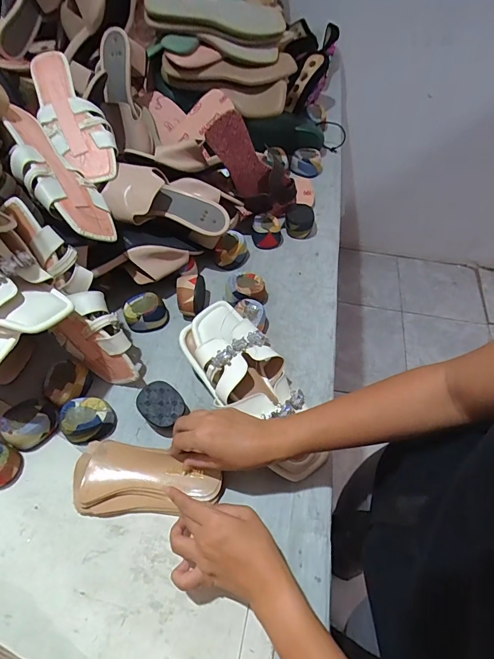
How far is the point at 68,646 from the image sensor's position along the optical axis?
373 mm

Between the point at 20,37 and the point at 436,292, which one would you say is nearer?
the point at 20,37

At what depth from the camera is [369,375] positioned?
1413 mm

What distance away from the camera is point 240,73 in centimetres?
64.2

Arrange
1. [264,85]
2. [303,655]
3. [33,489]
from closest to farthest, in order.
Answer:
[303,655] < [33,489] < [264,85]

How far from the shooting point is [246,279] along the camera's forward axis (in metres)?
0.59

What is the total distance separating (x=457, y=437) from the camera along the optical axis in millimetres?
369

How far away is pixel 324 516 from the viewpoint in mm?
442

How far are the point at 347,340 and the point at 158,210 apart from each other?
3.586 ft

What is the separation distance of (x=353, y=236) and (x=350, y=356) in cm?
52.7

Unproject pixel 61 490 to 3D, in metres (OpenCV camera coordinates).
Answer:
(-0.217, 0.188, 0.446)

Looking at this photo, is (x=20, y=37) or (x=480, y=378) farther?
(x=20, y=37)

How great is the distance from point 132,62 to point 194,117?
0.12 metres

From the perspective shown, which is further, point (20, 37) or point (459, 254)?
point (459, 254)

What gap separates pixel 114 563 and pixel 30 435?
7.03 inches

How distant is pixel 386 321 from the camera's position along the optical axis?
1552 millimetres

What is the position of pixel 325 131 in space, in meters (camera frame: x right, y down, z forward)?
(0.170, -0.428, 0.823)

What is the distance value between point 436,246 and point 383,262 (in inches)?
8.84

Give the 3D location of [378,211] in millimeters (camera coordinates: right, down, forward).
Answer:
(507, -457, 1471)

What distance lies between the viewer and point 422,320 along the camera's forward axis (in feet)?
5.09

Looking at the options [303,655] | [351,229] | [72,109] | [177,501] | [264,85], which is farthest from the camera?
[351,229]

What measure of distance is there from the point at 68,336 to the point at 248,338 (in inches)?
9.12

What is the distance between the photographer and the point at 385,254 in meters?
1.69
